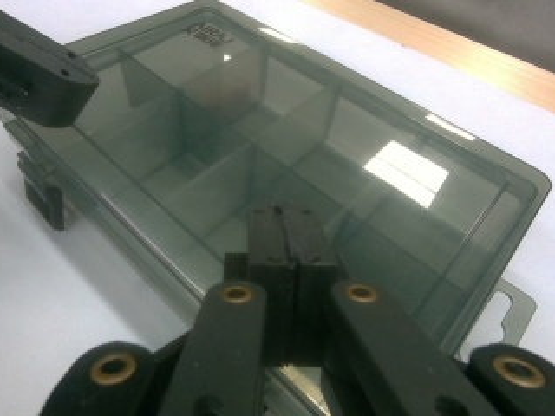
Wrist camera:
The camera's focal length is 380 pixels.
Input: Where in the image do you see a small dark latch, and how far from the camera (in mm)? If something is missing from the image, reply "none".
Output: x=44, y=203, 156 millimeters
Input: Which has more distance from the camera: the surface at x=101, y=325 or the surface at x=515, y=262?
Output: The surface at x=515, y=262, I'd say.
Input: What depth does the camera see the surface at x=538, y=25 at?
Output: 1875 millimeters or so.
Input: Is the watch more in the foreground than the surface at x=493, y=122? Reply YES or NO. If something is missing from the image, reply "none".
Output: none
